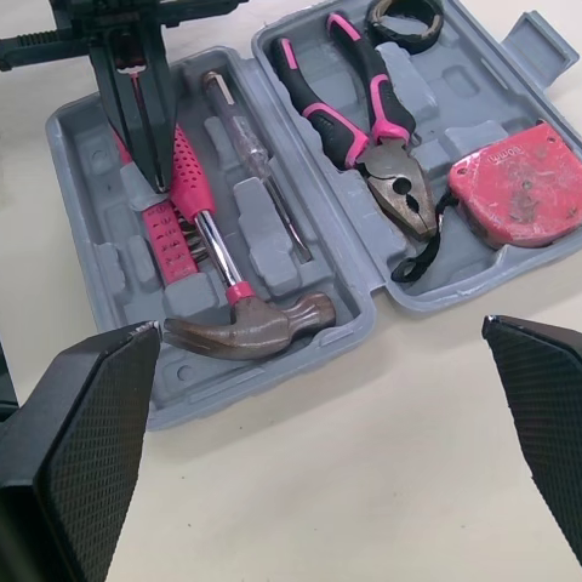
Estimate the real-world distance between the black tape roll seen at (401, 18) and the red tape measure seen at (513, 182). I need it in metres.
0.135

